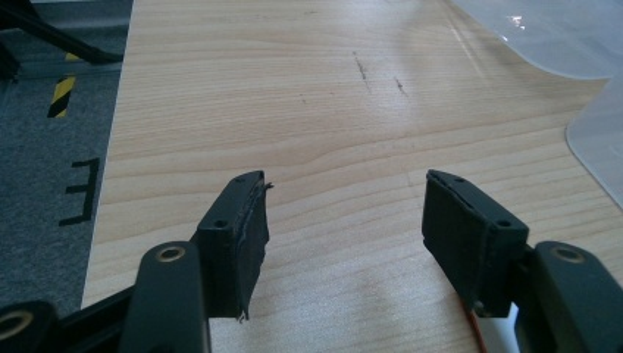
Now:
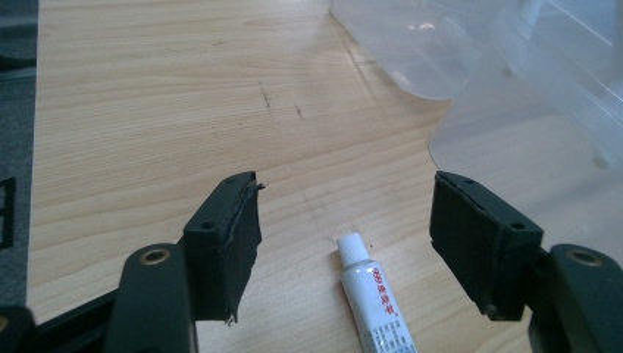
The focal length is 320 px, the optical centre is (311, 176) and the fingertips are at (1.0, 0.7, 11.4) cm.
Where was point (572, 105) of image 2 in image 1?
out of view
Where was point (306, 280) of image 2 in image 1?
[412, 283]
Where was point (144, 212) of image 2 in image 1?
[221, 177]
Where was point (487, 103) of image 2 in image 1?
out of view
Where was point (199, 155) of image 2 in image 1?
[284, 122]
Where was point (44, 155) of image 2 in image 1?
[125, 108]
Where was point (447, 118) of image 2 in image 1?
[591, 107]
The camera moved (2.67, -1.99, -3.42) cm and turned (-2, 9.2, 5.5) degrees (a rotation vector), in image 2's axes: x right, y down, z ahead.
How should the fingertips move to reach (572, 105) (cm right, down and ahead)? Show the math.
Match in image 1: out of view, so can't triangulate
Depth ≈ 15.3 cm
Right of the camera ≈ 12.6 cm
Down from the camera ≈ -3.5 cm
Offset = (right, down, depth) - fingertips = (12.6, -3.5, 15.3) - (1.0, 0.7, 11.4) = (11.6, -4.2, 3.9) cm
Between the fingers? no
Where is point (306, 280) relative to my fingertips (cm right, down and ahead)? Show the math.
Match in image 1: (412, 283)
Lens distortion: small
Corrected for the turn = (412, 283) rotated by (2, -9.2, -5.5) degrees = (366, 260)
Disparity in x = 366 - 306 = 60 px
Pixels from centre = 366 - 311 = 55 px
Depth = (focal length × move right - pixels from centre × move ahead) / disparity = (320 × 2.67 - 55 × (-3.42)) / 60 = (854.4 - (-188.1)) / 60 = 1042.5 / 60 = 17.4 cm
Right of the camera = (x - centre x) × depth / focal length = (306 - 311) × 17.4 / 320 = -0.3 cm
Down from the camera = (y - centre y) × depth / focal length = (280 - 176) × 17.4 / 320 = 5.7 cm
Offset = (right, down, depth) - fingertips = (-0.3, 5.7, 17.4) - (1.0, 0.7, 11.4) = (-1.3, 5.0, 6.0) cm
Between the fingers? no
